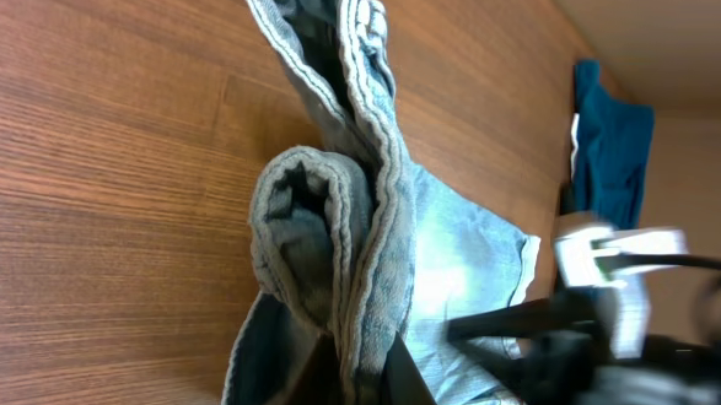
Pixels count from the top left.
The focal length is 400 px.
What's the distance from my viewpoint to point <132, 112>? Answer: Approx. 22 cm
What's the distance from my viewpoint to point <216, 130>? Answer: Approx. 25 cm
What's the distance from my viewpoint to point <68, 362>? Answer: Approx. 21 cm
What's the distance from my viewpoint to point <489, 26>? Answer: Approx. 44 cm
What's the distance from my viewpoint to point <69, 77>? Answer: Approx. 20 cm
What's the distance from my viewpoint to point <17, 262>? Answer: Approx. 19 cm
